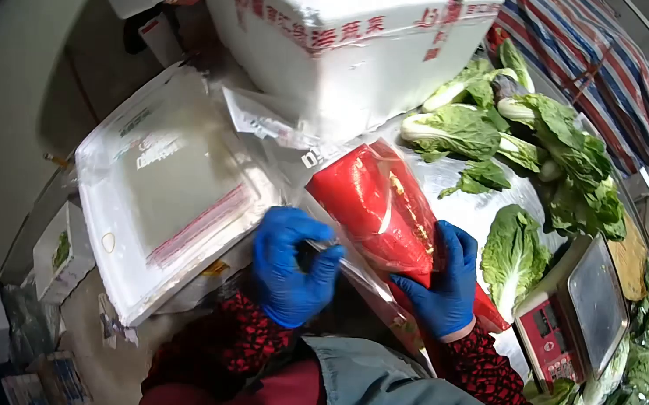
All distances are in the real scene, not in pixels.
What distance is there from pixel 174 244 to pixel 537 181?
908 millimetres

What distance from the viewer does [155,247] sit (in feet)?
1.620

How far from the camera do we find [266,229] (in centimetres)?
21.9

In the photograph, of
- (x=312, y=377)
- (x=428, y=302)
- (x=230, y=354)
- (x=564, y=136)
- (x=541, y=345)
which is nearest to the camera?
(x=312, y=377)

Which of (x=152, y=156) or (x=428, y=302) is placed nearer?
(x=428, y=302)

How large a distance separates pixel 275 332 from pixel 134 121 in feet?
2.335

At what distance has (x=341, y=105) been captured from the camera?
0.429 m

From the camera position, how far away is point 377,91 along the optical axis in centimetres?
45.2

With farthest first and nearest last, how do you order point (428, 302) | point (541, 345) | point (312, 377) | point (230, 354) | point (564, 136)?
point (564, 136) → point (541, 345) → point (428, 302) → point (230, 354) → point (312, 377)

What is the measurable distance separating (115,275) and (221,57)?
0.683m

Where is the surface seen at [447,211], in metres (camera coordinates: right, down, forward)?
(0.261, 0.015, 0.532)

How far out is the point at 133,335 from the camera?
111.7cm

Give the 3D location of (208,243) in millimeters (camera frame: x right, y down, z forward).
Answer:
(-223, 75, 477)

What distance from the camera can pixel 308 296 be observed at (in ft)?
0.749

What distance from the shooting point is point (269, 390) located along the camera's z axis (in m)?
0.199

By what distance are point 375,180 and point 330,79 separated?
0.530 ft

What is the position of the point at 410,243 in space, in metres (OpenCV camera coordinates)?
(0.097, 0.045, 0.291)

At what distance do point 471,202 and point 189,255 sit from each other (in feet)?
1.983

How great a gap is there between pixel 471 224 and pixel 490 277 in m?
0.126

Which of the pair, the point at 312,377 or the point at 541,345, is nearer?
the point at 312,377

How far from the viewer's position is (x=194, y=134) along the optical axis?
0.577 m

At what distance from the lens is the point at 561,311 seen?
37.5 cm
